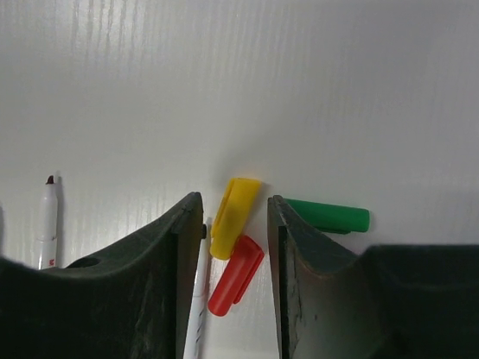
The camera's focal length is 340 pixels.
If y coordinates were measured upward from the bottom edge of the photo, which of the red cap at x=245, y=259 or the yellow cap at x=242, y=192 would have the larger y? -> the yellow cap
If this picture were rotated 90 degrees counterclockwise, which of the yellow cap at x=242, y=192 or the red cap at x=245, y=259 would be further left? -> the yellow cap
